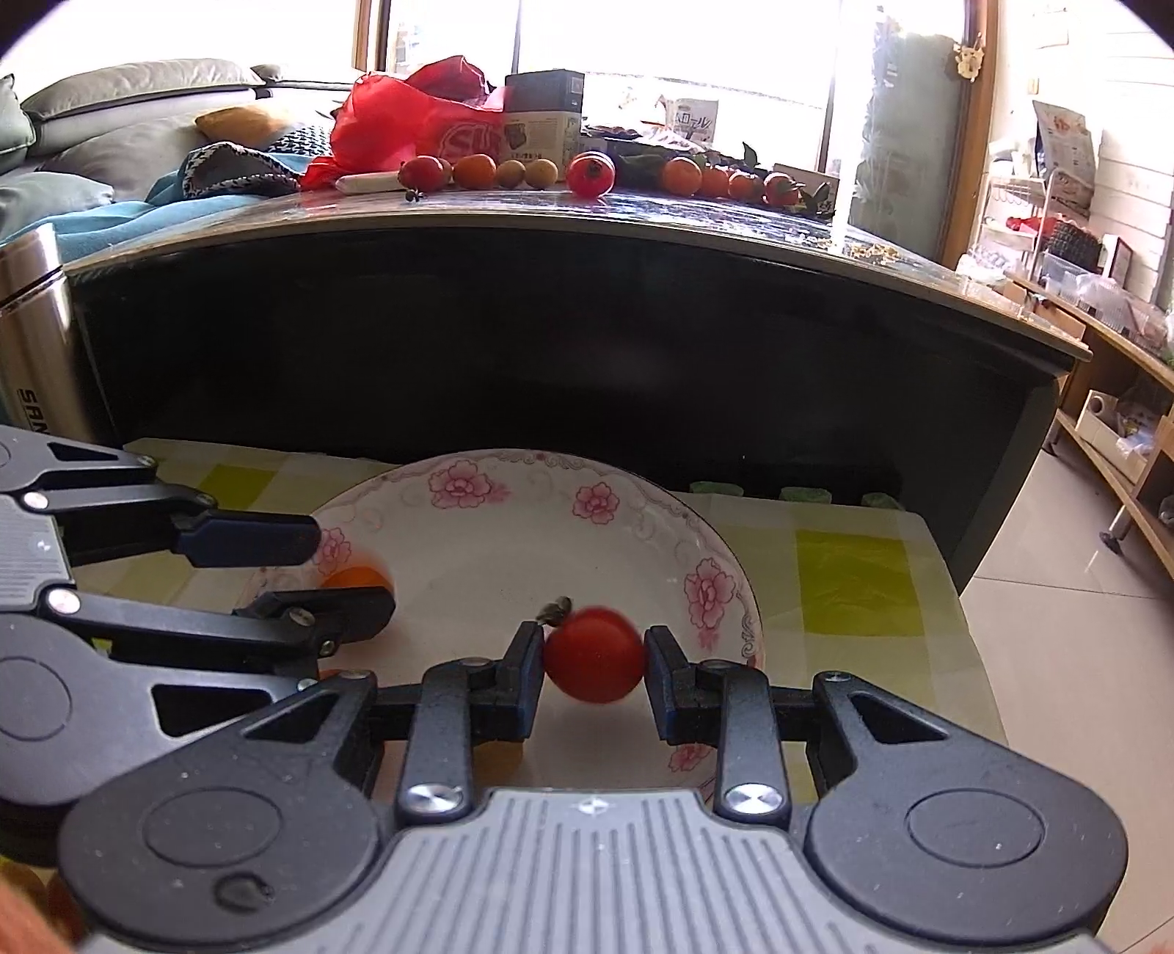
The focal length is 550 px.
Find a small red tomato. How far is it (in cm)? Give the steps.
Position in the image: (595, 655)
Opposite edges: (586, 607), (600, 704)
Apparent size = √((600 − 586)² + (704 − 607)²) = 98 px
True size ≈ 2.5 cm
Depth = focal length × true size / apparent size = 550 × 2.5 / 98 = 14.0 cm
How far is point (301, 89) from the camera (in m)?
1.23
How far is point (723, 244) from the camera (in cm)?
18.8
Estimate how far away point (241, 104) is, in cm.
80.8
